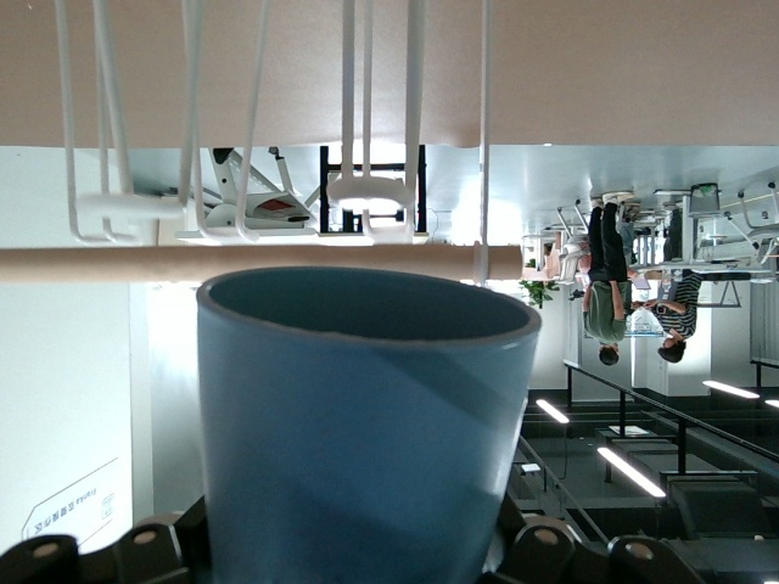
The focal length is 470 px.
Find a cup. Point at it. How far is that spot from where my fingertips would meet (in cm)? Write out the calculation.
Where the fingertips would meet: pixel (363, 475), depth ≈ 16.4 cm
Cup: pixel (363, 392), depth ≈ 7.7 cm
Ahead = object depth - fingertip depth = 7.7 - 16.4 = -8.7 cm
Right of the fingertips ≈ 0.5 cm
Down from the fingertips ≈ -4.7 cm
Total distance = sqrt(ahead^2 + right^2 + down^2) = sqrt((-8.7)^2 + 0.5^2 + (-4.7)^2) = 9.9 cm
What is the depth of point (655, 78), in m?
0.39
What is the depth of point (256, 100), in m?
0.41
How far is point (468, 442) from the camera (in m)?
0.09
